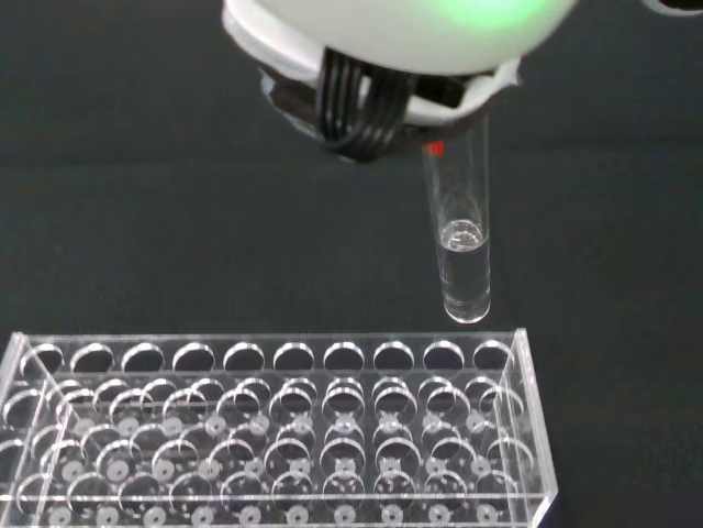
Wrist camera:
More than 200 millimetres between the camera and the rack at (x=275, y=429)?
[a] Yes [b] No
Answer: a
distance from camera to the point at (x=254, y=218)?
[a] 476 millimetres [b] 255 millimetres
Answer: a
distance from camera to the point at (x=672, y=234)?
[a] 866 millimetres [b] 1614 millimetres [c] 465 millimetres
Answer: c
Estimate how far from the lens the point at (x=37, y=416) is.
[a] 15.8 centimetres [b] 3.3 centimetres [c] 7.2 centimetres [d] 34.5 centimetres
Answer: d
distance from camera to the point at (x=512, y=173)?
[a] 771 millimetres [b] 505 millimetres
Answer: b
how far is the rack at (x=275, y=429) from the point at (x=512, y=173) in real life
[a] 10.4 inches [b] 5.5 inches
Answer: a
